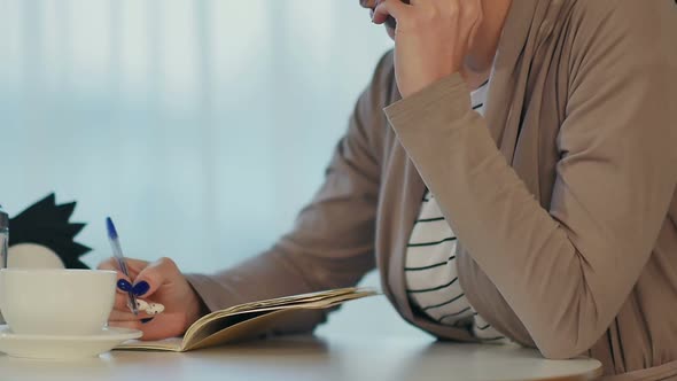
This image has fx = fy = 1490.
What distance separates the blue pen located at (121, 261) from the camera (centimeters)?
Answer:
178 cm
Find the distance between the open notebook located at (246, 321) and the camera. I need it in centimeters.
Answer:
168 cm
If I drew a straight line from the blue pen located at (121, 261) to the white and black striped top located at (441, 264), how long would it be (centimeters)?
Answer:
41 cm
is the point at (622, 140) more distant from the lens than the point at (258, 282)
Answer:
No
